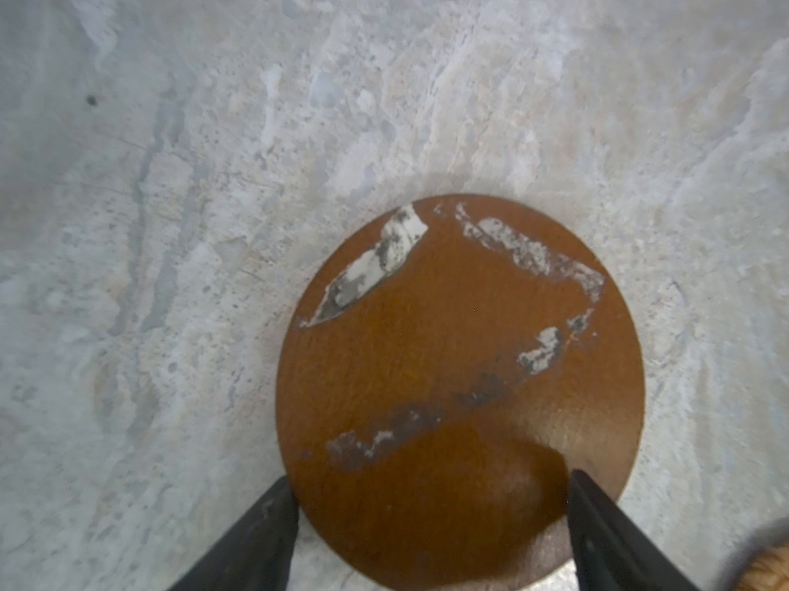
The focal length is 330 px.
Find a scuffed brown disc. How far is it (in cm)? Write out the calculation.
Location: (460, 333)
Opposite edges: (276, 392), (645, 392)
Apparent size = 645 - 276 = 369 px
Real size ~ 10.8 cm
Distance = focal length * real size / apparent size = 330 * 10.8 / 369 = 9.7 cm
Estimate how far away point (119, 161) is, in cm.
9.9
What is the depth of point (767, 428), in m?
0.117
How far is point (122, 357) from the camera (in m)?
0.097
